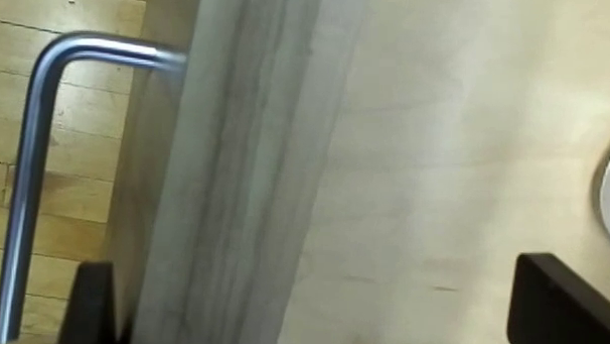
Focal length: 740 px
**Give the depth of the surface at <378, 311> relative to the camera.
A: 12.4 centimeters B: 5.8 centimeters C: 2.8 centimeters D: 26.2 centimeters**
D

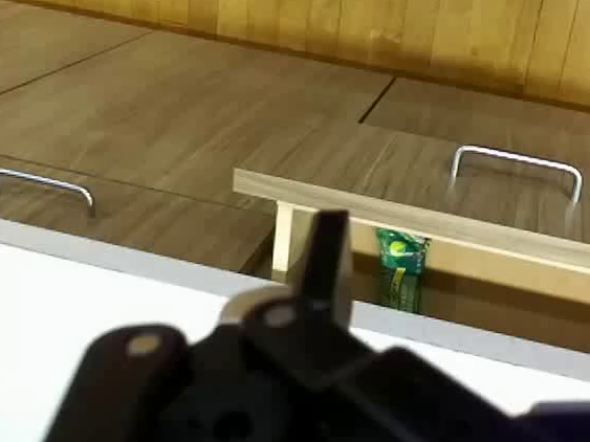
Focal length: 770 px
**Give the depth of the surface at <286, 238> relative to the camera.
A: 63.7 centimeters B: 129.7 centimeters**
A

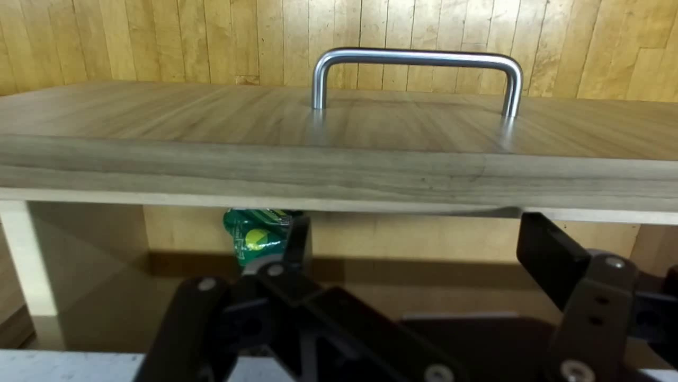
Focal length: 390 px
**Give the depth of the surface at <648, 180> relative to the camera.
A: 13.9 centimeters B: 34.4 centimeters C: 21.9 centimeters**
A

